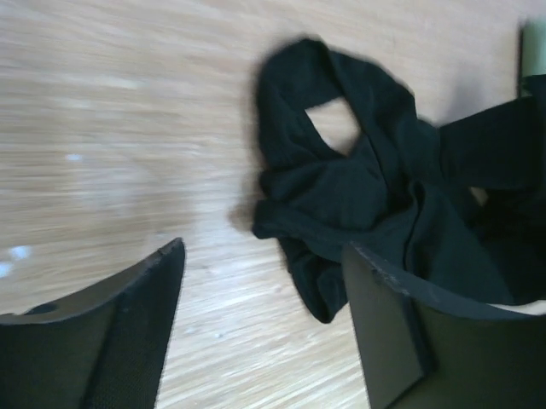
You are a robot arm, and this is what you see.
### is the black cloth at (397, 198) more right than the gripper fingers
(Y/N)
Y

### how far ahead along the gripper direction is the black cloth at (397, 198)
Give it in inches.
4.1 inches

